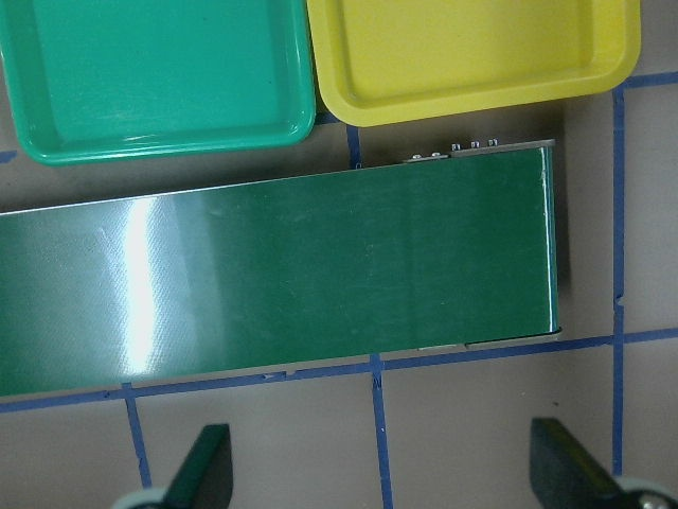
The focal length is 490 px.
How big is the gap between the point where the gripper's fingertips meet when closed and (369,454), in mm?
365

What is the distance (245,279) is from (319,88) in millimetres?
164

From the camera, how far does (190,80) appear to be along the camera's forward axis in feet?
1.389

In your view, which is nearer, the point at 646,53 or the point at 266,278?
the point at 266,278

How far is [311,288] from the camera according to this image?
0.392 meters

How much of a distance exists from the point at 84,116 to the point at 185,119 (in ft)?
0.291

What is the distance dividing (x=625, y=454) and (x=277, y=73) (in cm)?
50.4

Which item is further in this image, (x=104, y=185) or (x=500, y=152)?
(x=104, y=185)

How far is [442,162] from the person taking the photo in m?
0.373

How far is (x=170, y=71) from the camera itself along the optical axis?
0.422 m

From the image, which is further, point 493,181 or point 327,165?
point 327,165

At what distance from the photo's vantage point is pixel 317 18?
15.30 inches

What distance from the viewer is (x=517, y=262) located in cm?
38.9

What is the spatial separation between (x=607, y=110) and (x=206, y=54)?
353 mm

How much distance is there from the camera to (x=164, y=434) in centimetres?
49.0

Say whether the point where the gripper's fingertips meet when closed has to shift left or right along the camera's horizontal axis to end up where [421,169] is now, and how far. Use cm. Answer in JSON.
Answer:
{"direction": "right", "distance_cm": 4.9}

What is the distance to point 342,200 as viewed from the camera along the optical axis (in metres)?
0.379

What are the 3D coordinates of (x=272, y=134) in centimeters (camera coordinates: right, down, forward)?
(-5.7, -10.1, 41.3)

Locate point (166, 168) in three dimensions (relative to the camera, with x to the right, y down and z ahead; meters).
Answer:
(-0.155, -0.077, 0.440)

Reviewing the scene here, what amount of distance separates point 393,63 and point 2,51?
0.322 metres

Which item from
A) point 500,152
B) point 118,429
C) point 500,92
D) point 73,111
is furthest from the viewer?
point 118,429

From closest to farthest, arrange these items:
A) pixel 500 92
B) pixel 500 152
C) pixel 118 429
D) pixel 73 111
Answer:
1. pixel 500 152
2. pixel 500 92
3. pixel 73 111
4. pixel 118 429

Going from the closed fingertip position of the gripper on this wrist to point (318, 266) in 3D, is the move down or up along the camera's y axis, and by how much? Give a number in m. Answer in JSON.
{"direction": "up", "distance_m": 0.048}

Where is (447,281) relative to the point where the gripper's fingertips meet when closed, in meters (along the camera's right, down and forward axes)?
(0.073, -0.036, 0.231)

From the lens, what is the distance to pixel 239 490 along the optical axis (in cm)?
50.3

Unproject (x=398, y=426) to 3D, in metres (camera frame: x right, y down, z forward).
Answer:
(0.057, 0.171, 0.490)

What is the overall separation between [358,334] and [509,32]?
0.285 meters
